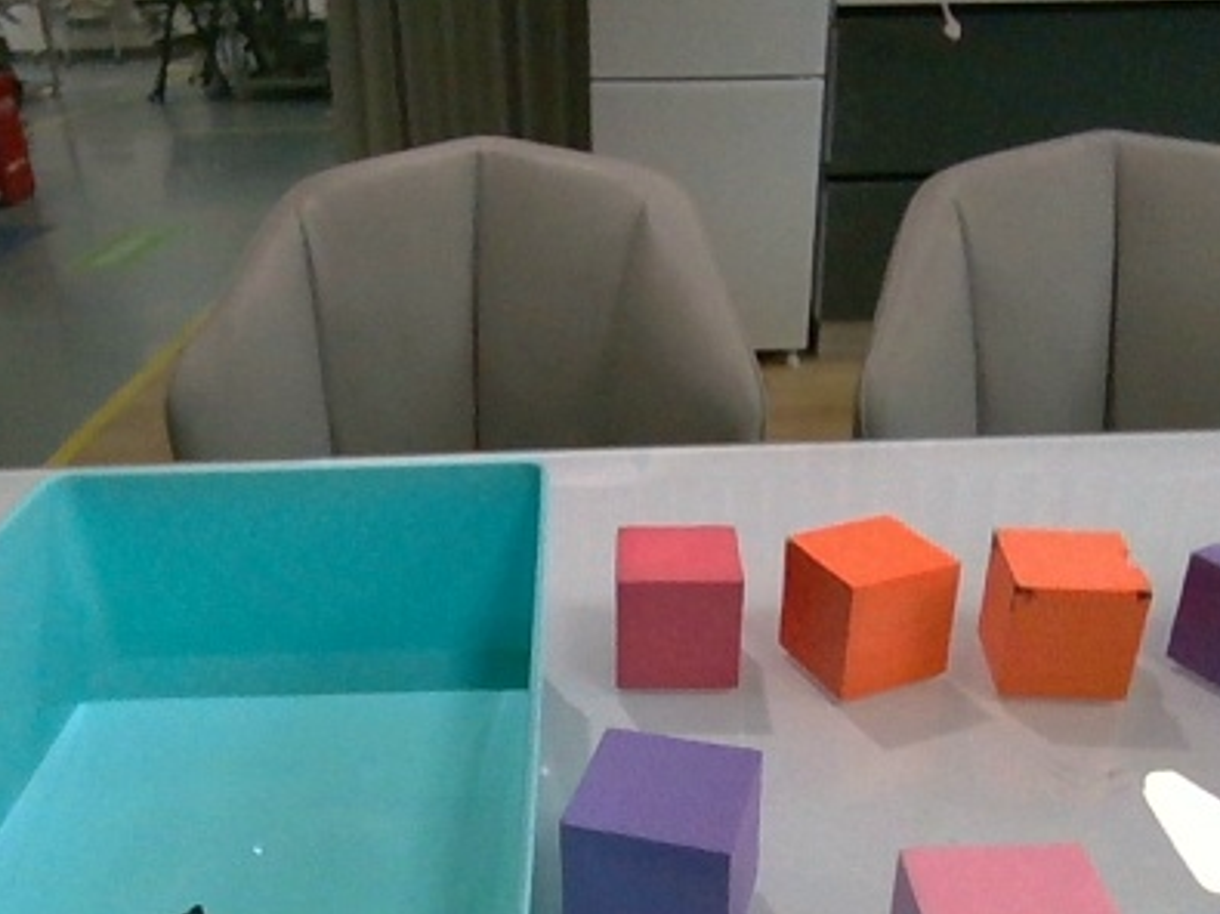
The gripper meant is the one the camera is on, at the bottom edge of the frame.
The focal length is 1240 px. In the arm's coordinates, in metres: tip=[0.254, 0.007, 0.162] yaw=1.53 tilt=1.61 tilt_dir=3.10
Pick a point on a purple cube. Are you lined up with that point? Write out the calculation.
Purple cube: at (662, 850)
Spot straight below the gripper: below the picture
Error right in the picture: about 0.025 m
Error up in the picture: about 0.244 m
Picture right, in the arm's axes = (cos(yaw), sin(yaw)) = (cos(1.53), sin(1.53)) = (0.041, 0.999)
Picture up, in the arm's axes = (-sin(yaw), cos(yaw)) = (-0.999, 0.041)
Move = error right * picture right + error up * picture up = 0.025 * (0.041, 0.999) + 0.244 * (-0.999, 0.041) = (-0.243, 0.035) m
Target = tip + move = (0.254, 0.007) + (-0.243, 0.035) = (0.011, 0.042) m
Length of the move = sqrt((-0.243)^2 + 0.035^2) = 0.246 m
Lined up (within 0.02 m)? 0.246 >= 0.02, so no
